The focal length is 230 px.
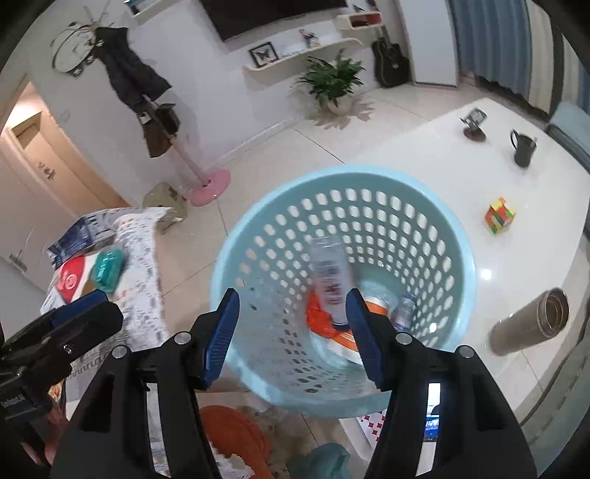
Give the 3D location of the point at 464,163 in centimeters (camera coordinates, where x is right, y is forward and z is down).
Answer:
(50.2, 50.3, -22.6)

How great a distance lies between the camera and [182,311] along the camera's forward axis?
1.094 meters

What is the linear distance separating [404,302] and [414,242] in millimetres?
108

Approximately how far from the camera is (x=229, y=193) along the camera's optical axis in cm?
149.8

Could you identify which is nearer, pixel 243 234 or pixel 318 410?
pixel 318 410

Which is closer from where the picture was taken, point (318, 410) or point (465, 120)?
point (318, 410)

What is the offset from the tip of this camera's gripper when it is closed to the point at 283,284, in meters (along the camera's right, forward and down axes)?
(-0.017, 0.217, 0.032)

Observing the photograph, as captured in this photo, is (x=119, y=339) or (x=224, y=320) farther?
(x=119, y=339)

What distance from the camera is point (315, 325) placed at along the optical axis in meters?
0.371

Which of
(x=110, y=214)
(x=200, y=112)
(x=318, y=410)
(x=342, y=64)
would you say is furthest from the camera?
(x=200, y=112)

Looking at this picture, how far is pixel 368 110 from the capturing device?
153.9 cm

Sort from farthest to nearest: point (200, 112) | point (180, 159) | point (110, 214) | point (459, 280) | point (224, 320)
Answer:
point (180, 159), point (200, 112), point (110, 214), point (459, 280), point (224, 320)

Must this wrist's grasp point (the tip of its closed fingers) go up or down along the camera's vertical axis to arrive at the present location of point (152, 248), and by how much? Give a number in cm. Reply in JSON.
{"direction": "up", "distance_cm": 2.7}

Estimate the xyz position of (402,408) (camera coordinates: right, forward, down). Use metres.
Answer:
(0.030, 0.045, 0.047)

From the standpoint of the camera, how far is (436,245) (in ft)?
0.701

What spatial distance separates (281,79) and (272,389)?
1888 millimetres

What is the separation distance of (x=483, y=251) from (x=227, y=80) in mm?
1760

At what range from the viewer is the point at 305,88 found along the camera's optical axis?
1.565 m

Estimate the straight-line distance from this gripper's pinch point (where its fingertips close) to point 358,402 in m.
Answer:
0.094

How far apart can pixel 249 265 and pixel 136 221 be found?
0.167 meters

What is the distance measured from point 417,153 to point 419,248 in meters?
0.483

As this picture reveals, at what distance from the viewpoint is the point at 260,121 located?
163.9 centimetres

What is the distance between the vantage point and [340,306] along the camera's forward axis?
12.90 inches

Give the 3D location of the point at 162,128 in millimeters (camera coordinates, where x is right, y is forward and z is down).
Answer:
(-816, 1108, -693)

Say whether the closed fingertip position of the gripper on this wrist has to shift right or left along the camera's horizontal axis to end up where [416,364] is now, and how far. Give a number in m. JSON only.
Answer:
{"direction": "right", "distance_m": 0.040}

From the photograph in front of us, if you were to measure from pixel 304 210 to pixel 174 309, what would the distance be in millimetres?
1146

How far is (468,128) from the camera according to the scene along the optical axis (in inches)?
22.19
